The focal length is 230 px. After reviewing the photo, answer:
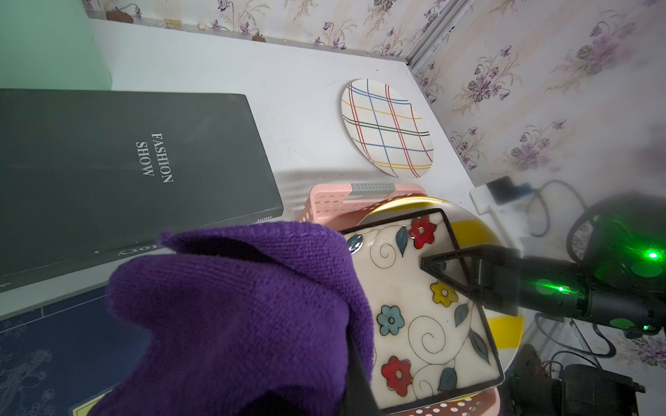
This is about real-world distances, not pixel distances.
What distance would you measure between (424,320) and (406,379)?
0.069 metres

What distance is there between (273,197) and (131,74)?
26.3 cm

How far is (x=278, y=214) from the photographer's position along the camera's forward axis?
0.317 m

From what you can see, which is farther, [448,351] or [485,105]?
[485,105]

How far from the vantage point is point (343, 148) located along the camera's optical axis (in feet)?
1.492

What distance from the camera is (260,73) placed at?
0.436m

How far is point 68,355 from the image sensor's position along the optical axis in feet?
0.666

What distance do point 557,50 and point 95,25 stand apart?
34.29 inches

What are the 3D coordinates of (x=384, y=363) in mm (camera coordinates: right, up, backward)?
(69, -184, -290)

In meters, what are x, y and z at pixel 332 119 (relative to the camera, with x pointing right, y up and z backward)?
(0.006, 0.162, -0.472)

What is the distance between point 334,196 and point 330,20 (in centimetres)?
45.9

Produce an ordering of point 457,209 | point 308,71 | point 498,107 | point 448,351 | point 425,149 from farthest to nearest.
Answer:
1. point 498,107
2. point 425,149
3. point 308,71
4. point 457,209
5. point 448,351

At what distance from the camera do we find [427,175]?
21.34 inches

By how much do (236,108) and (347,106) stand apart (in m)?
0.249

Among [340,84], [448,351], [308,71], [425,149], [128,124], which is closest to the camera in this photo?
[128,124]

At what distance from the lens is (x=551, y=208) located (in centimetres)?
58.6

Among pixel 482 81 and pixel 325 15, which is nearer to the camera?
pixel 325 15

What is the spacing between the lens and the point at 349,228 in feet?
1.130

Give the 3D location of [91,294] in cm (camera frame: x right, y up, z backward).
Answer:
(-22.9, -8.1, -22.4)

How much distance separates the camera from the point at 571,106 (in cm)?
52.2

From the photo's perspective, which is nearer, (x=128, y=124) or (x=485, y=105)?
(x=128, y=124)

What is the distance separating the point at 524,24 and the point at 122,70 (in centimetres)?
82.0

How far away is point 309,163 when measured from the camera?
0.406 meters
